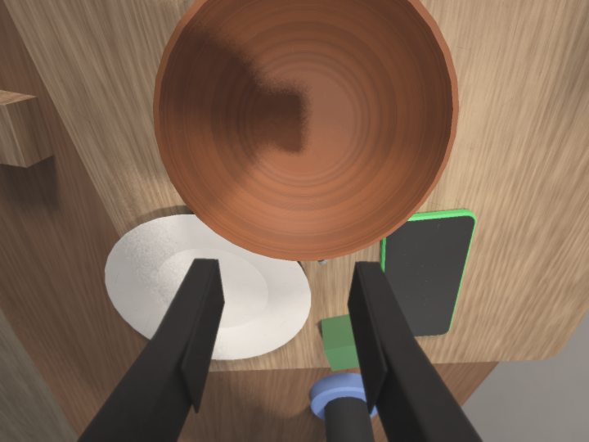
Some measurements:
### How far away from the viewer does the point at (222, 81) sit?
~17.8 cm.

### I need to know if the phone at (429, 267) is closer than 12 cm to the camera. Write 1 for yes and 0 for no.
0

### how far away is the plate at (248, 281) from the camera in this shot
~28.1 cm.

### What depth would a depth sensor at the camera report for the bowl at (305, 120)?
~20.0 cm.

### Between the block at (22, 130) and the point at (15, 339), how far is it?
~204.5 cm.

### Which object, the point at (15, 339) or the block at (22, 130), has more distance to the camera?
The point at (15, 339).

